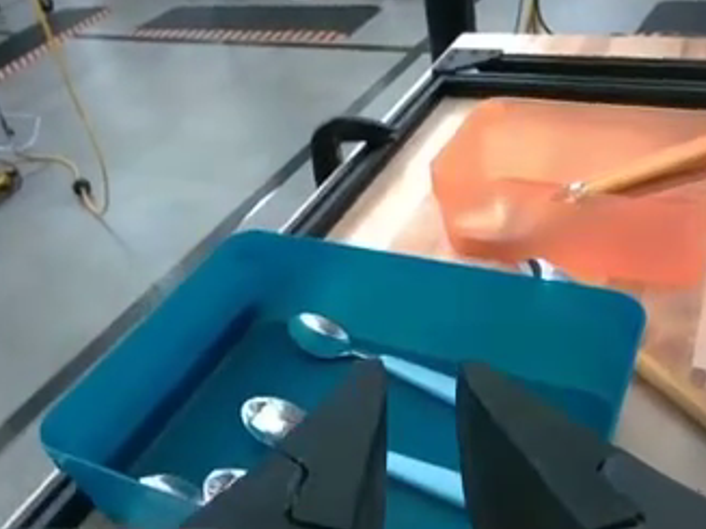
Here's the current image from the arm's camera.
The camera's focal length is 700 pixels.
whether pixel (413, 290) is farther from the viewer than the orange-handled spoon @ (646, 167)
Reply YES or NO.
NO
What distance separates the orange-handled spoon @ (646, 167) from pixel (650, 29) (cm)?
Estimated: 279.3 cm.
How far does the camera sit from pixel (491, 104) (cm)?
The camera is 55.1 cm from pixel (491, 104).
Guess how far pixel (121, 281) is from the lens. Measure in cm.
It's roughly 206.6 cm from the lens.
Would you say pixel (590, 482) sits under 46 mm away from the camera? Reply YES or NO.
NO
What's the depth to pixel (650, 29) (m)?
2.897 m from the camera.
